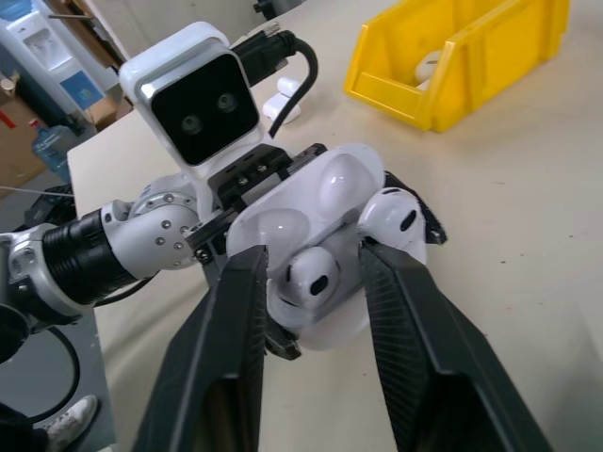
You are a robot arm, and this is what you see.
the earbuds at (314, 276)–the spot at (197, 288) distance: 8.5 inches.
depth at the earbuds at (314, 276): 4.3 inches.
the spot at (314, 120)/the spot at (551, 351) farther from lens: The spot at (314, 120).
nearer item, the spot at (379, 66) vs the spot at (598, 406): The spot at (598, 406).
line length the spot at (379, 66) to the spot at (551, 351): 11.8 inches.
